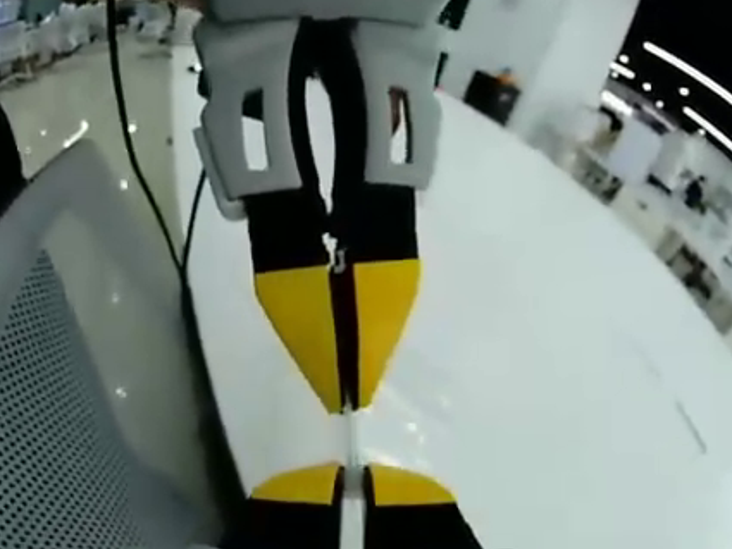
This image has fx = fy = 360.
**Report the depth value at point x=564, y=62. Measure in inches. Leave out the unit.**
77.4

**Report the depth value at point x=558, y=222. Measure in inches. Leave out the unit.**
28.3

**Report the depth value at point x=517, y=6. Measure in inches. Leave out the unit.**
74.2

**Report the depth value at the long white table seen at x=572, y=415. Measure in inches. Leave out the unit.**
12.7

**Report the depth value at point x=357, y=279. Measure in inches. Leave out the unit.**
4.4

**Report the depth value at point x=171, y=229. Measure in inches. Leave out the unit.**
13.9

